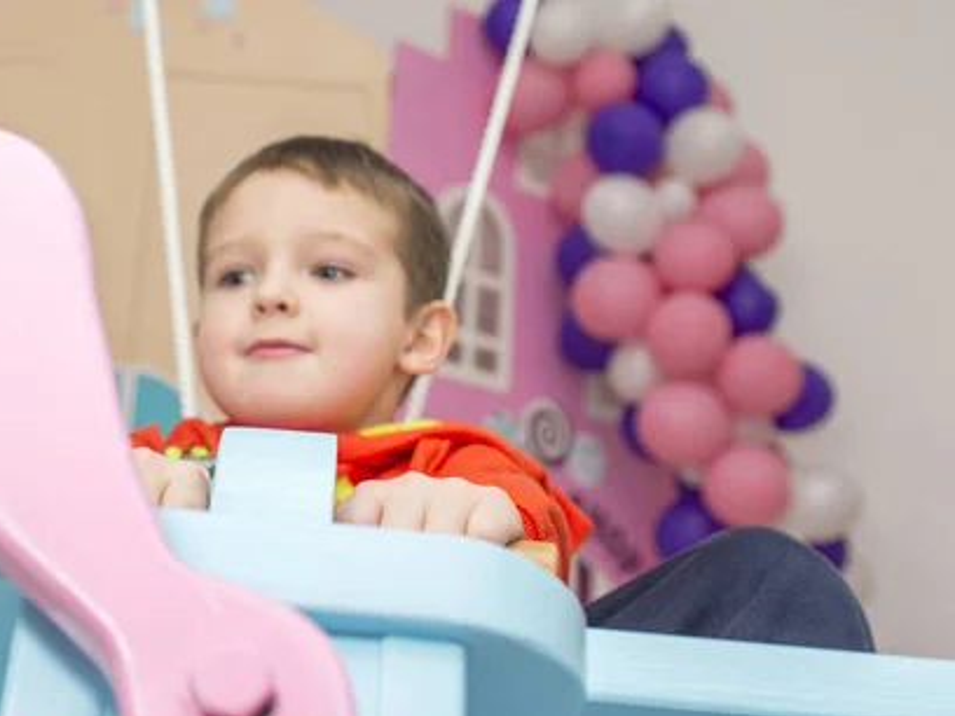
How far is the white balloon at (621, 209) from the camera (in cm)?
147.5
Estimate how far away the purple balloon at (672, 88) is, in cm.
152.9
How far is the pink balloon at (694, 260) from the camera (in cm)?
144.3
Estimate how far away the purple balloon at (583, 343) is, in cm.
154.9
